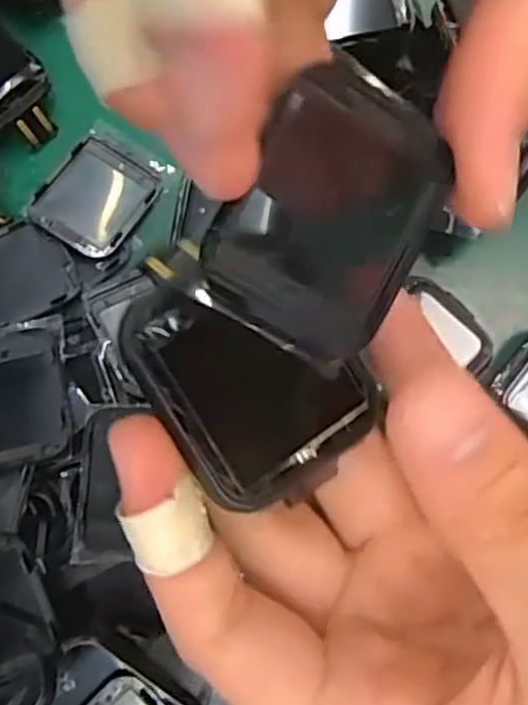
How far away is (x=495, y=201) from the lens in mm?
111

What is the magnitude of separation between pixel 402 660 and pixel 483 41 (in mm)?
108

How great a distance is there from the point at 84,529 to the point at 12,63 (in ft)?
0.50

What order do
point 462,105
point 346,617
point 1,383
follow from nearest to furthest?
point 462,105 < point 346,617 < point 1,383

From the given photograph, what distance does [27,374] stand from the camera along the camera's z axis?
202 mm

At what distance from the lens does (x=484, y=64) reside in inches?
4.29

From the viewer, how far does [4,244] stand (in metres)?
0.22

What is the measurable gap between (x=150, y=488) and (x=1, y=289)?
0.13 m

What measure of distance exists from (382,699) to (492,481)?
0.04 m

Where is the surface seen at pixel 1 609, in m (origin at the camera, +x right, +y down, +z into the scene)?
(-0.070, 0.068, 0.182)

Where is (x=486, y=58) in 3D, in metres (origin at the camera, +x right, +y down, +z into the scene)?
(0.035, -0.047, 0.109)

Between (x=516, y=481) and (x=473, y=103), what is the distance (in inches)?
2.34

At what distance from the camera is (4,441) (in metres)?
0.20

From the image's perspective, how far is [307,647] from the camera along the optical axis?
0.413 feet

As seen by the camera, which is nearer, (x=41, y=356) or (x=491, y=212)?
(x=491, y=212)

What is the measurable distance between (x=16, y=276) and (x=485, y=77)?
0.16 m

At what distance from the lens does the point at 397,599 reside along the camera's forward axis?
13.8cm

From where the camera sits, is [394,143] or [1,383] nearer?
[394,143]

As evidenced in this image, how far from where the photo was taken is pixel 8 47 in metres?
0.22

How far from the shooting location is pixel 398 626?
5.37 inches

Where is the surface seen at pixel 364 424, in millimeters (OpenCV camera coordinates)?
(18, 13, 129)

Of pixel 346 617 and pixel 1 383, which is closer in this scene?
pixel 346 617

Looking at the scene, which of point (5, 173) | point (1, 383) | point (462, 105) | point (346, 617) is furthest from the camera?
point (5, 173)
